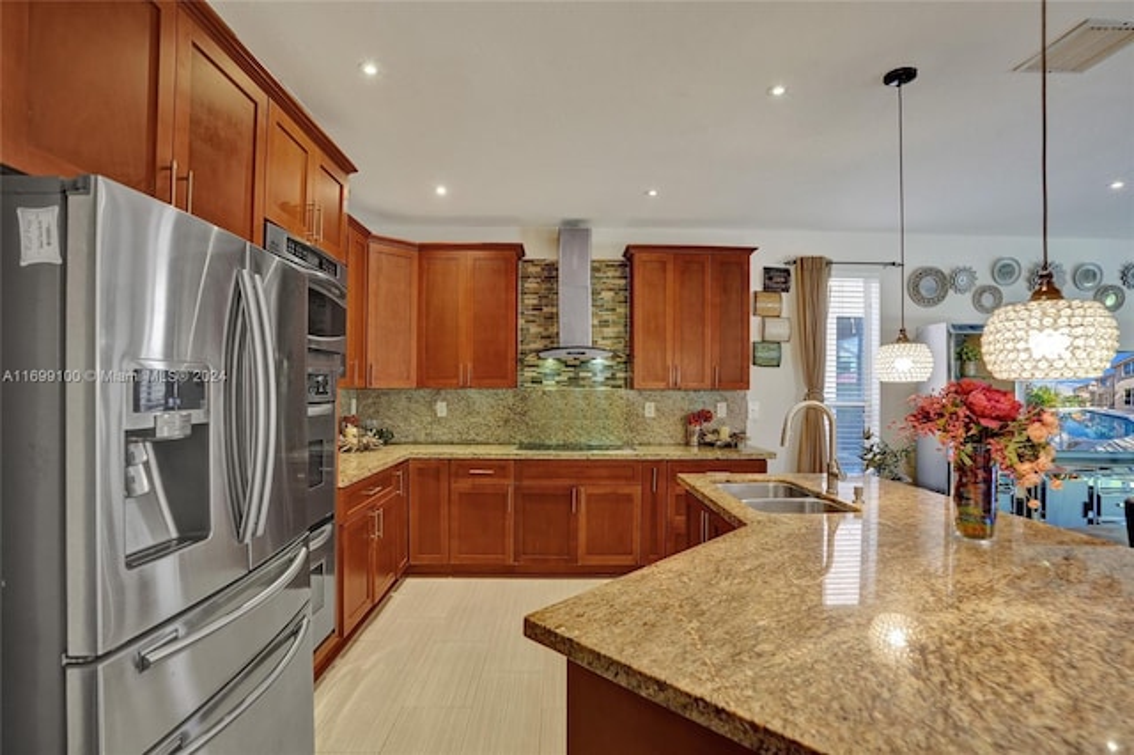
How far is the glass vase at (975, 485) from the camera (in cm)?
149.3
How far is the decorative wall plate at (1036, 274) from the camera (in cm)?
435.9
